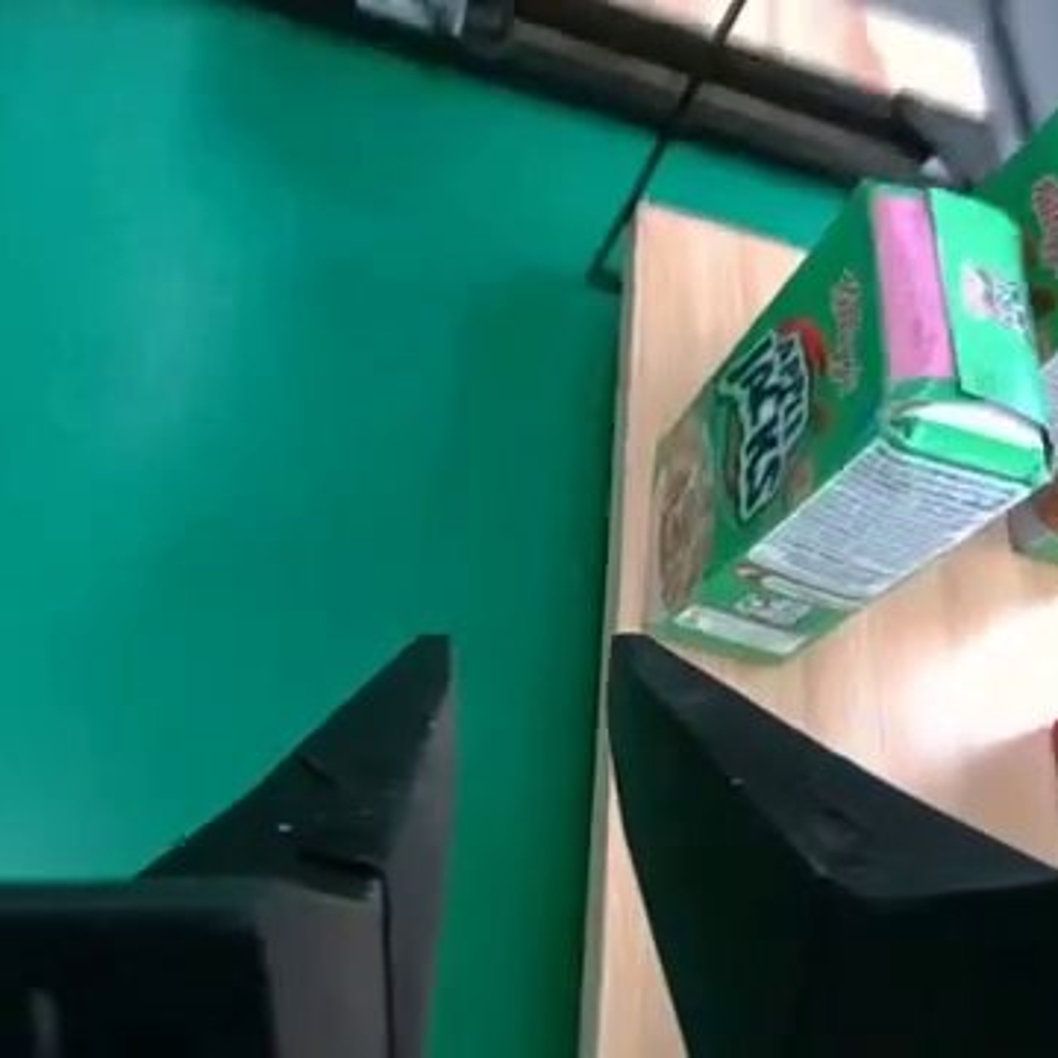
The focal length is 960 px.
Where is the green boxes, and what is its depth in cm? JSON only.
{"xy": [850, 415], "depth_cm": 20.2}
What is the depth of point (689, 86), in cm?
46.0
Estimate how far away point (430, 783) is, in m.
0.08
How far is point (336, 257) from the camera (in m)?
0.38
